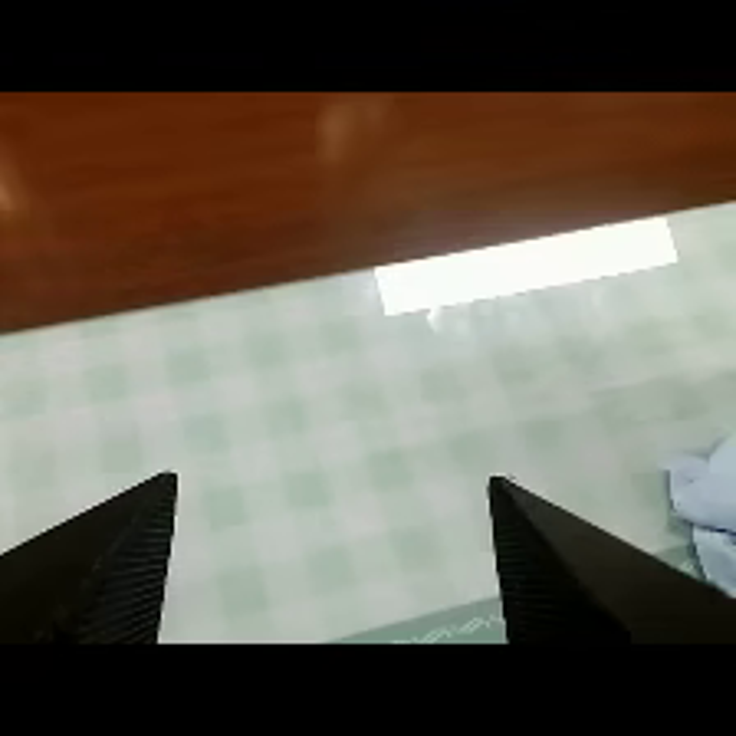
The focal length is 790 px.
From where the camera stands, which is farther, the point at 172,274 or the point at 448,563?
the point at 172,274

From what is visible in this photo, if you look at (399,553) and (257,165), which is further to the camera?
(257,165)

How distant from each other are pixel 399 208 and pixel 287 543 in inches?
15.75

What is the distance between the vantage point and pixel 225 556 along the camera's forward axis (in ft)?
2.193

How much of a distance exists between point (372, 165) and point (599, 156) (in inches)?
10.70

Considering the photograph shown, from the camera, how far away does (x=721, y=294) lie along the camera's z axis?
0.842m

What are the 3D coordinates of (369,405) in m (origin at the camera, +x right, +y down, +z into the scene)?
(0.025, 0.024, 0.750)

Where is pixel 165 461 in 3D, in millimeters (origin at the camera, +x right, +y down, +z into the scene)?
(-159, 73, 709)

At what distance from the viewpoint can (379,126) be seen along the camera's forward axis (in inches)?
36.92

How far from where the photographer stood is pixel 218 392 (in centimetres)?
74.7

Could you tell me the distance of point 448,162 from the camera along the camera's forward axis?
2.999 ft

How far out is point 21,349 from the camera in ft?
2.477

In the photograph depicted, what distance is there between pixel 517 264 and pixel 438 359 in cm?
15.4

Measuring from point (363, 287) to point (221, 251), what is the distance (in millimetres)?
154

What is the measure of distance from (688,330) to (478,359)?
0.228m

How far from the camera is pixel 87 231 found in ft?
2.717

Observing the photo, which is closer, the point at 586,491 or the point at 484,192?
the point at 586,491

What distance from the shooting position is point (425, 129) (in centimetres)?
93.9

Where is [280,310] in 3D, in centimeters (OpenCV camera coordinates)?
(-6.3, -7.1, 79.8)

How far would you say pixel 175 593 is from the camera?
65.0 centimetres

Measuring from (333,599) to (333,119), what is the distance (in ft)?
1.854
